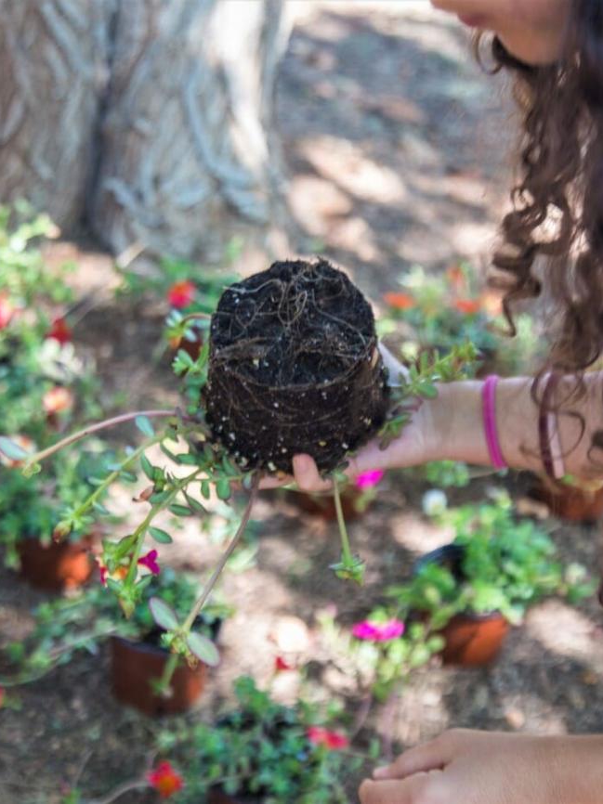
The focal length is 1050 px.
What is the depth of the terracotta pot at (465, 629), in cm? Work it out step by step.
Edges: (448, 543), (482, 668)
Real size ≈ 29.8 cm
Size in the image = √((482 - 448)² + (668 - 543)²) = 130 px
Depth = focal length · real size / size in the image = 1050 · 29.8 / 130 = 240.7 cm
